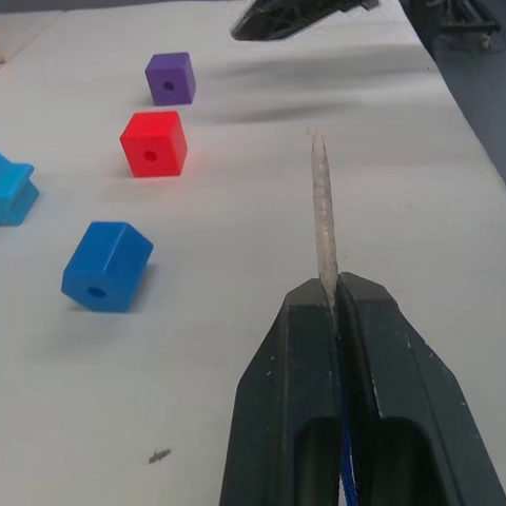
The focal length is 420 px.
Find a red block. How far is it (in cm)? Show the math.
Position in the image: (152, 139)
Endpoints: (152, 111), (155, 176)
Size in the image = √((155 − 152)² + (176 − 111)²) = 65 px
True size ≈ 3.8 cm
Depth = focal length × true size ÷ size in the image = 420 × 3.8 ÷ 65 = 24.6 cm
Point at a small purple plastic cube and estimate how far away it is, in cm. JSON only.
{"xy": [169, 71], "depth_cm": 29.6}
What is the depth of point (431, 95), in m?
0.304
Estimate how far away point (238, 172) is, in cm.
25.0
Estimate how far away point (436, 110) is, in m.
0.289
